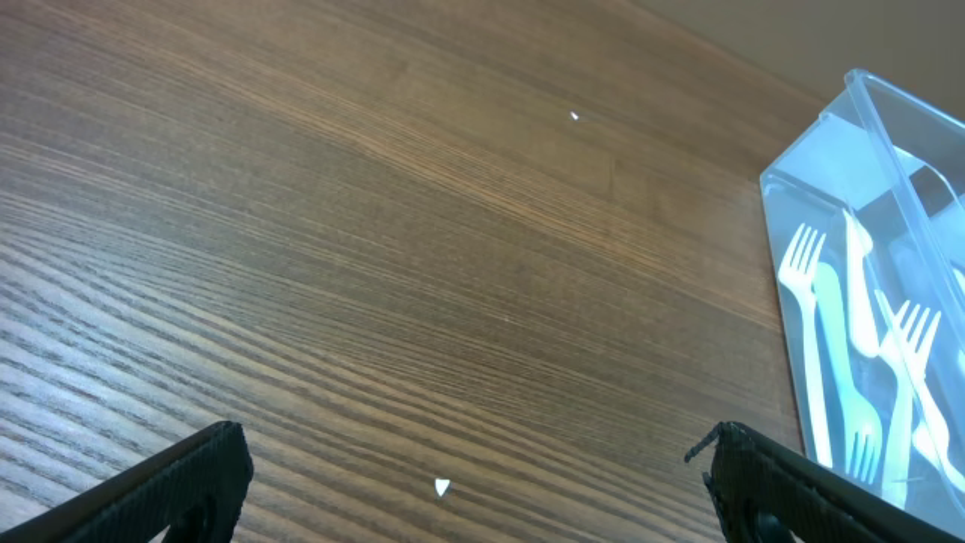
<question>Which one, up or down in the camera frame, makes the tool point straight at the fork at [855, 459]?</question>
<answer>Down.</answer>
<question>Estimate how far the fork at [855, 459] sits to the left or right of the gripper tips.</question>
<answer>7.7in to the right, roughly.</answer>
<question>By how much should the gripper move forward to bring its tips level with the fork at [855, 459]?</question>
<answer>I'd say 4.5in.</answer>
